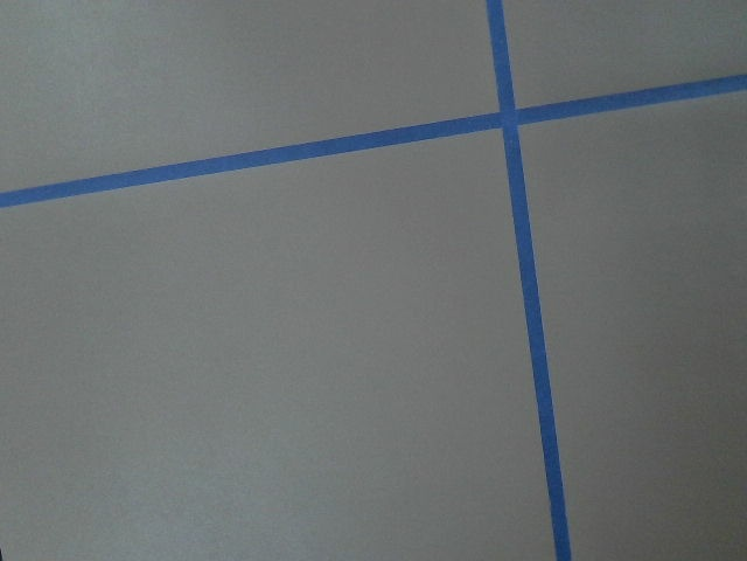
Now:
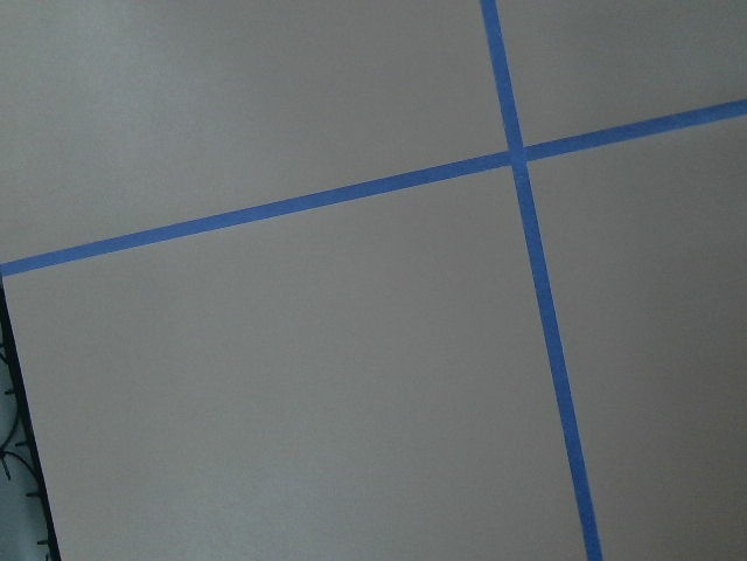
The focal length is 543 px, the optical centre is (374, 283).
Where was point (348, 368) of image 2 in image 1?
[319, 334]
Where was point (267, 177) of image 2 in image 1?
[241, 124]
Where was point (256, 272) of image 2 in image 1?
[224, 228]
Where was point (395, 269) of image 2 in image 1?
[373, 231]
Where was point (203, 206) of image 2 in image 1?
[169, 152]
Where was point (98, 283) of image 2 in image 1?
[48, 230]
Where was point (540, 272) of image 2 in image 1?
[525, 243]
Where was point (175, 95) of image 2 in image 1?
[143, 28]
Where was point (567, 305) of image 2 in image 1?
[551, 278]
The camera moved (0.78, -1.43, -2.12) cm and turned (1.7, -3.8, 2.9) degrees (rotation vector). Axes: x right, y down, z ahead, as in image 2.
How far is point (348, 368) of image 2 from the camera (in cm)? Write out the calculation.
Same point in image 1: (319, 334)
Lens distortion: small
Corrected for the turn = (319, 334) rotated by (-1.7, 3.8, -2.9) degrees = (358, 352)
Shift in y = 352 - 368 = -16 px
Pixels from centre = 352 - 283 = 69 px
Depth = (focal length · move down - pixels from centre · move ahead) / shift = (543 · (-1.43) - 69 · (-2.12)) / (-16) = (-776.49 - (-146.28)) / (-16) = -630.21 / (-16) = 39.4 cm
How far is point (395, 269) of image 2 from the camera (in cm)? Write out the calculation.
Same point in image 1: (373, 231)
Lens distortion: small
Corrected for the turn = (373, 231) rotated by (-1.7, 3.8, -2.9) degrees = (407, 246)
Shift in y = 246 - 269 = -23 px
Pixels from centre = 246 - 283 = -37 px
Depth = (focal length · move down - pixels from centre · move ahead) / shift = (543 · (-1.43) - (-37) · (-2.12)) / (-23) = (-776.49 - 78.44) / (-23) = -854.93 / (-23) = 37.2 cm
